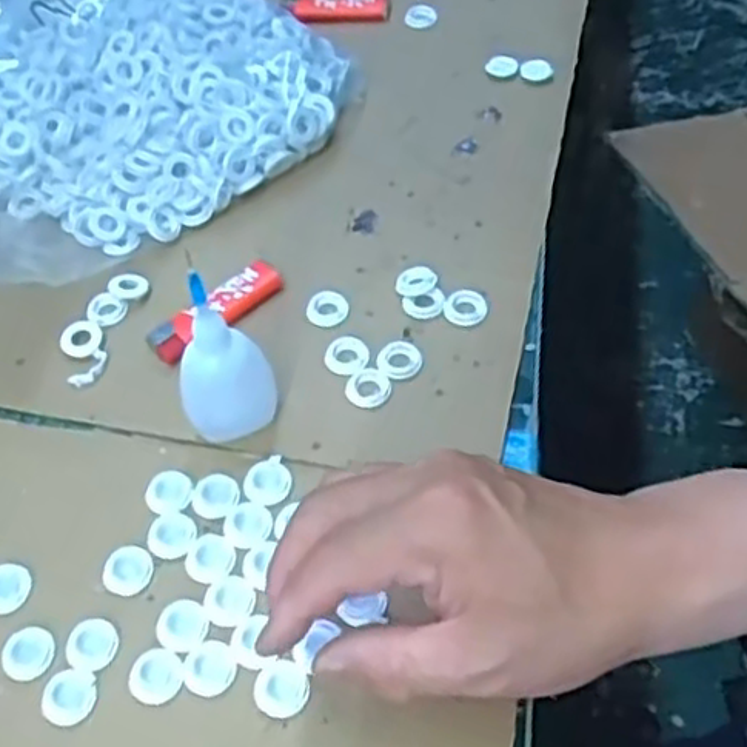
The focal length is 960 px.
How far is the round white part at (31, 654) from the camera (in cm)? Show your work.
Edges: (28, 626), (28, 682)
True span ≈ 2.5 cm
Span in pixels = 682 - 626 = 56 px
Depth = focal length * true span / span in pixels = 960 * 2.5 / 56 = 42.9 cm
